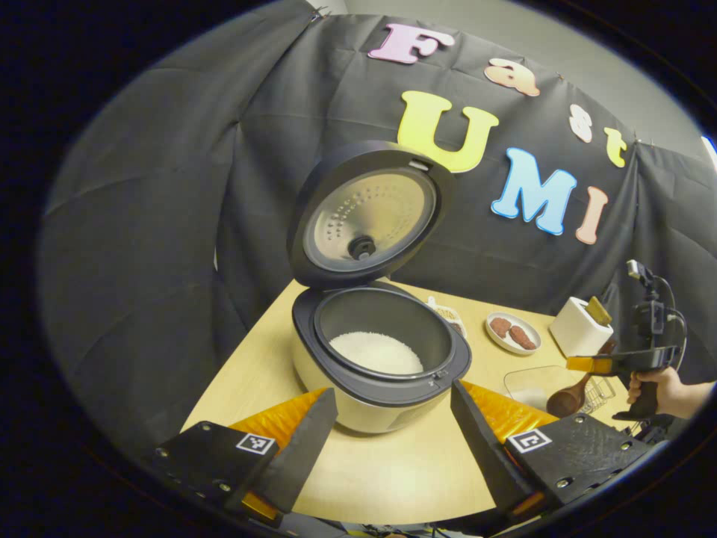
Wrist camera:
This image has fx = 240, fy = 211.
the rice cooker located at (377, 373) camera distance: 27 cm
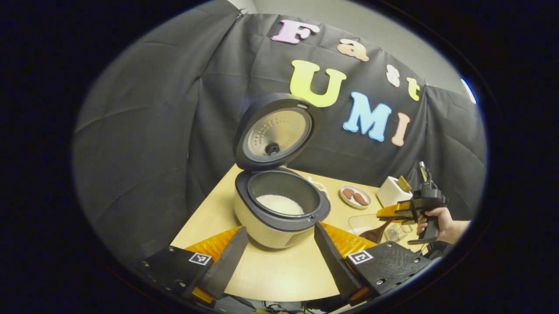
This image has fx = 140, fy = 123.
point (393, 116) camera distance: 79 cm
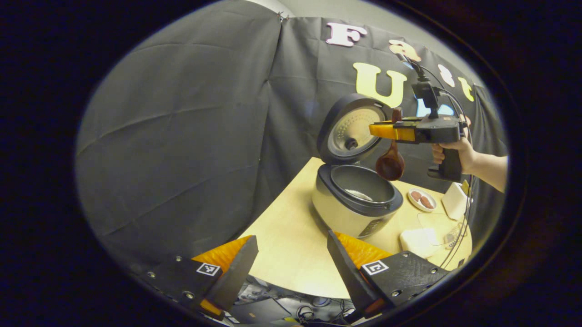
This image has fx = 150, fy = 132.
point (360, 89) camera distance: 70 cm
